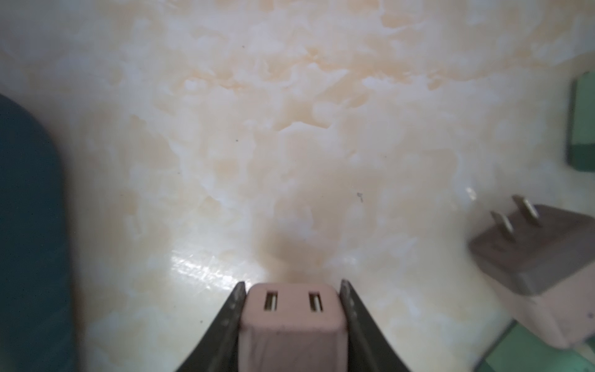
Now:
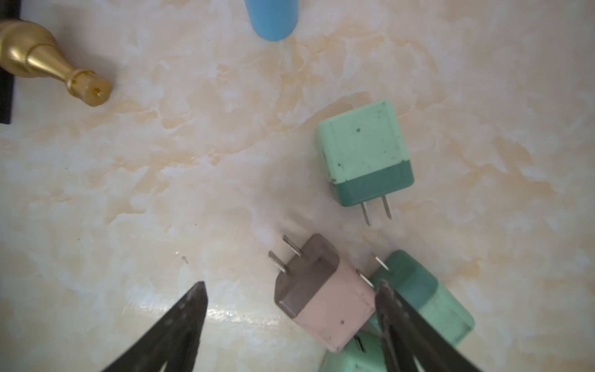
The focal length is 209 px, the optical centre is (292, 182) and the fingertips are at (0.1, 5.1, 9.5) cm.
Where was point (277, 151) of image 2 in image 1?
[513, 91]
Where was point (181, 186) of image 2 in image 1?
[381, 106]
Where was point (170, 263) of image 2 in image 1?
[340, 197]
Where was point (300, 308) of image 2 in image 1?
[546, 288]
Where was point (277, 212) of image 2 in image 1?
[488, 168]
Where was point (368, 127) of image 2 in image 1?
out of view
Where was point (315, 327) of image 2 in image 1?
[555, 314]
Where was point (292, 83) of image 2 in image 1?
[564, 8]
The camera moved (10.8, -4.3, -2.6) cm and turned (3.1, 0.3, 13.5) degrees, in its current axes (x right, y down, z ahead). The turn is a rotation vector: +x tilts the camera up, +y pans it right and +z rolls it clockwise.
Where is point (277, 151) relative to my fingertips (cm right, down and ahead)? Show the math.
In image 1: (513, 91)
Lens distortion: small
With the camera's turn undone = (513, 91) rotated by (-3.1, -0.3, -13.5) degrees = (480, 58)
Shift in x = 480 - 277 = 203 px
Pixels from centre = 480 - 292 = 188 px
Depth = (focal length * move right - pixels from centre * move ahead) / shift = (209 * 10.8 - 188 * (-2.6)) / 203 = (2257.2 - (-488.8)) / 203 = 2746 / 203 = 13.5 cm
Right of the camera = (x - centre x) * depth / focal length = (277 - 292) * 13.5 / 209 = -1.0 cm
Down from the camera = (y - centre y) * depth / focal length = (151 - 182) * 13.5 / 209 = -2.0 cm
From the fingertips = (right, down, depth) - fingertips = (-1.0, -2.0, 13.5) - (0.1, 5.1, 9.5) = (-1.1, -7.1, 4.0) cm
Would the fingertips close on that exact spot? no
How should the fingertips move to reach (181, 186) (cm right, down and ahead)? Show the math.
In image 1: (381, 106)
Lens distortion: small
With the camera's turn undone = (381, 106) rotated by (-3.1, -0.3, -13.5) degrees = (360, 101)
Shift in x = 360 - 181 = 179 px
Pixels from centre = 360 - 292 = 68 px
Depth = (focal length * move right - pixels from centre * move ahead) / shift = (209 * 10.8 - 68 * (-2.6)) / 179 = (2257.2 - (-176.8)) / 179 = 2434 / 179 = 13.6 cm
Right of the camera = (x - centre x) * depth / focal length = (181 - 292) * 13.6 / 209 = -7.2 cm
Down from the camera = (y - centre y) * depth / focal length = (186 - 182) * 13.6 / 209 = 0.3 cm
From the fingertips = (right, down, depth) - fingertips = (-7.2, 0.3, 13.6) - (0.1, 5.1, 9.5) = (-7.3, -4.8, 4.1) cm
Would the fingertips close on that exact spot? no
